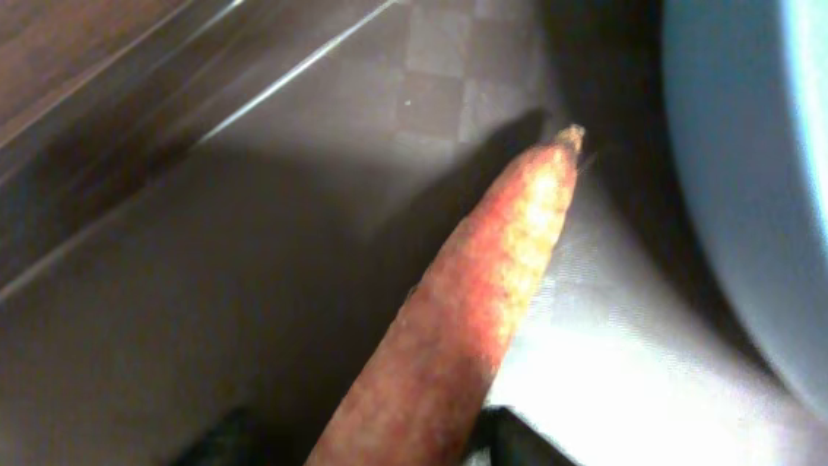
Q1. I'm teleoperating. How do I nudge the gripper in its own frame to get to the light-blue bowl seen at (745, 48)? (in mm)
A1. right by 46 / up by 71 / back by 9

